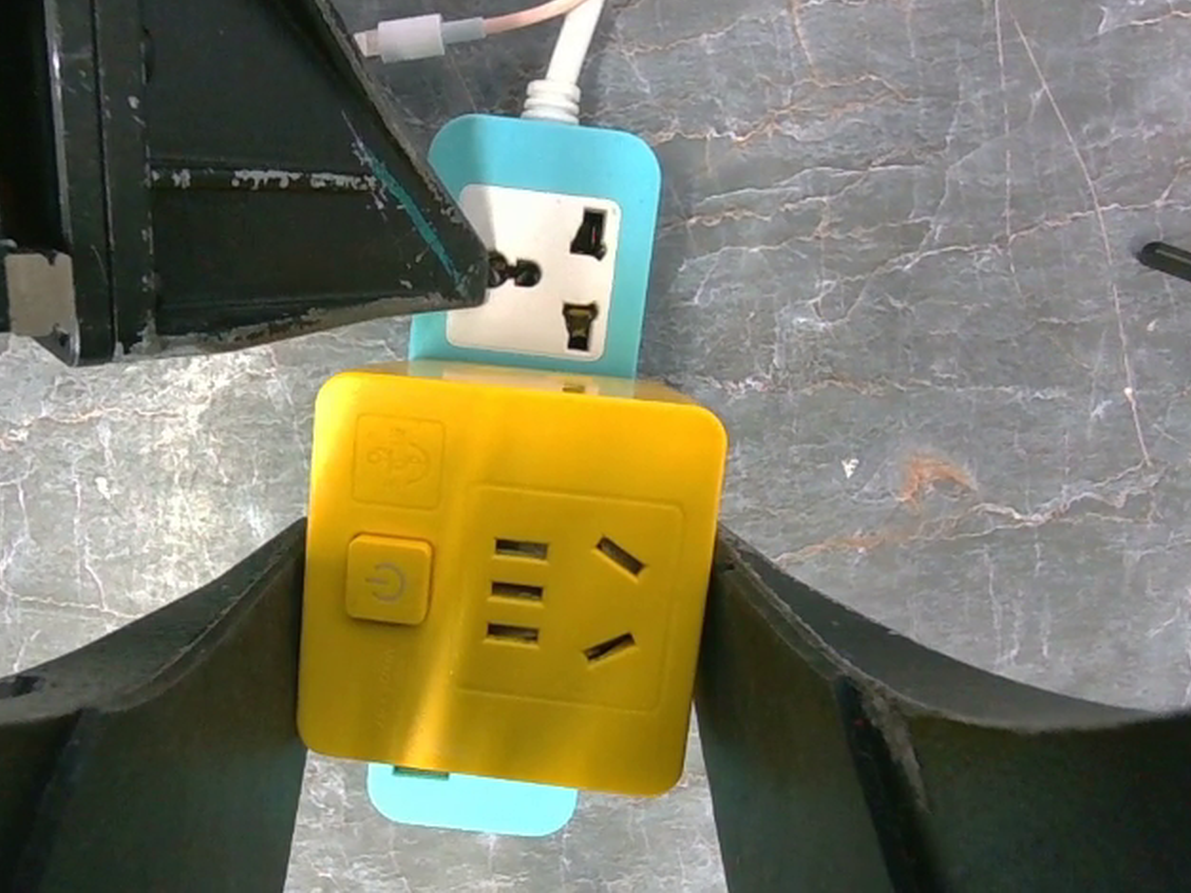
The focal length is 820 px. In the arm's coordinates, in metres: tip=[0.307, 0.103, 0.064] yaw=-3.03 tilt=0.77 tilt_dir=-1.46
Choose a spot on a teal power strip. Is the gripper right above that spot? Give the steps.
Teal power strip: pixel (580, 166)
Going straight down, the gripper lands at: (503, 532)
Gap right in the picture ≈ 0.016 m
Gap up in the picture ≈ 0.071 m
Picture right, in the arm's axes = (cos(yaw), sin(yaw)) = (cos(-3.03), sin(-3.03)) = (-0.994, -0.111)
Picture up, in the arm's axes = (-sin(yaw), cos(yaw)) = (0.111, -0.994)
Move = gap right × picture right + gap up × picture up = 0.016 × (-0.994, -0.111) + 0.071 × (0.111, -0.994) = (-0.008, -0.072) m
Target = tip + move = (0.307, 0.103) + (-0.008, -0.072) = (0.299, 0.031) m
Distance to move = √((-0.008)² + (-0.072)²) = 0.072 m
Lined up (within 0.02 m)? 0.072 ≥ 0.02, so no
